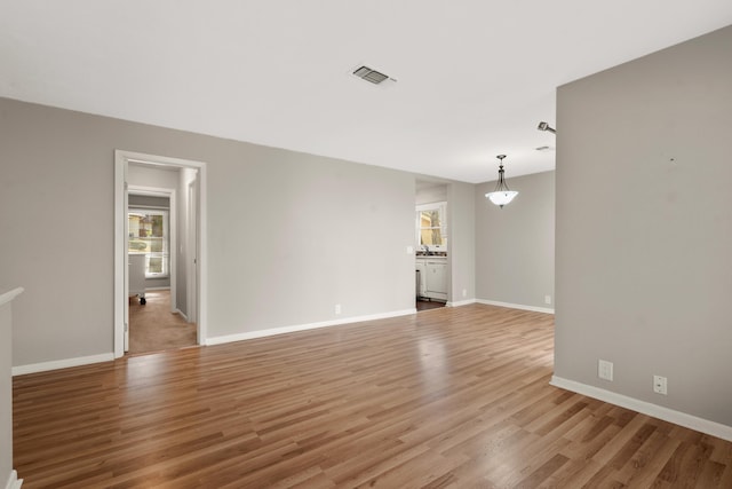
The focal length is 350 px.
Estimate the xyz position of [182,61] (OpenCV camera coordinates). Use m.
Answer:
(-1.39, -1.38, 2.63)

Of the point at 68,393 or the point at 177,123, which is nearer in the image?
the point at 68,393

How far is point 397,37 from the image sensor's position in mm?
2336

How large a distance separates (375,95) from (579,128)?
1775 millimetres

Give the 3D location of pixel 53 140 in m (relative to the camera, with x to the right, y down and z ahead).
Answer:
(-3.12, -1.04, 3.47)

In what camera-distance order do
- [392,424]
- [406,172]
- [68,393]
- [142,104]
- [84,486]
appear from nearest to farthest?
[84,486] → [392,424] → [68,393] → [142,104] → [406,172]

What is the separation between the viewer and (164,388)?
9.74 ft

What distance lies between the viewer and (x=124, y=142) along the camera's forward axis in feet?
12.5

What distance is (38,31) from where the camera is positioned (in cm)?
226

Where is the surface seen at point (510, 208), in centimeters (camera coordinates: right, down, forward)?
(294, -72, 708)

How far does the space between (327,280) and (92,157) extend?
3215 millimetres

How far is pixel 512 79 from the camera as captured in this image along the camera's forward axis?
293cm

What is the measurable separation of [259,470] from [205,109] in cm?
325

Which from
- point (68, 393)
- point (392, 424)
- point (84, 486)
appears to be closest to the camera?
point (84, 486)

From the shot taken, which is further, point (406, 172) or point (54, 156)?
point (406, 172)

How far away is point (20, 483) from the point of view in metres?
1.71

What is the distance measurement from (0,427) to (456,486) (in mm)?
2084

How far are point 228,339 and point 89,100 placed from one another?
9.66ft

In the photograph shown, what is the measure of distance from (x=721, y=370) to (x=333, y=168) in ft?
15.5

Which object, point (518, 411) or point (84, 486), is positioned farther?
point (518, 411)

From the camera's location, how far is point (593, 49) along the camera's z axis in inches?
97.9

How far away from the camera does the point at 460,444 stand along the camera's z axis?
211cm

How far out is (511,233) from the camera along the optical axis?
7062 millimetres
